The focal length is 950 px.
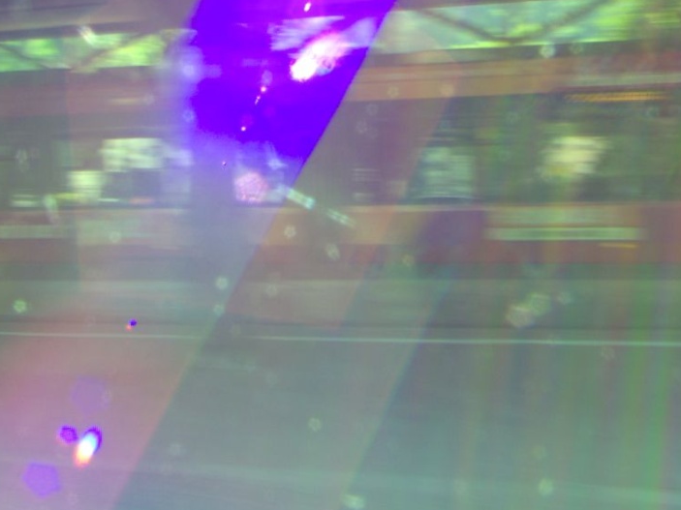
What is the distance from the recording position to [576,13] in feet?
64.5

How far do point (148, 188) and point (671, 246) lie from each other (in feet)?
28.7

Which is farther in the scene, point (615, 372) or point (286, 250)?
point (286, 250)

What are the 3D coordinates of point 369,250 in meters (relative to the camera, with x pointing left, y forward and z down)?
(-0.41, 14.89, -0.08)

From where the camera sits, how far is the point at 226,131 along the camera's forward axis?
7081 mm

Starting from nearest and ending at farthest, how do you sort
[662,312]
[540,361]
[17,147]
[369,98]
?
[540,361]
[662,312]
[369,98]
[17,147]

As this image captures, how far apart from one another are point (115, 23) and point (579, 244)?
38.4 feet

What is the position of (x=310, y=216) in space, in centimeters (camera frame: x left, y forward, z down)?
(50, 1503, -59)

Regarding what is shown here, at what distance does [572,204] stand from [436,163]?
2.00 meters

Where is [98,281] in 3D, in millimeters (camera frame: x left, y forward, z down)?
(3400, 13096, 364)

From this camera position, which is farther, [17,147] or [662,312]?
[17,147]

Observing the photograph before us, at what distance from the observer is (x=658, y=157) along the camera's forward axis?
1655 cm

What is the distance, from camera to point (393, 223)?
14803mm

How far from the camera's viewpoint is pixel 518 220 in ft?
47.8

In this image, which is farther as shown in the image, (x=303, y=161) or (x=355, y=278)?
(x=303, y=161)

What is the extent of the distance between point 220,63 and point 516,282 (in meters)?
6.59

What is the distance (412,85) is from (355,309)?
3771 mm

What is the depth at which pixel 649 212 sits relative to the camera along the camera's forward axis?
14.4 meters

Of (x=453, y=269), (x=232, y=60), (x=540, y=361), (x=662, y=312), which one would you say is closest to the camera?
(x=232, y=60)

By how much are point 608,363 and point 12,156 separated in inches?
440

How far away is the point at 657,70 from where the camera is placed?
46.5 feet

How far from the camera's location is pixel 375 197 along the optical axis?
14775mm

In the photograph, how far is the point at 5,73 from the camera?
15.9 metres
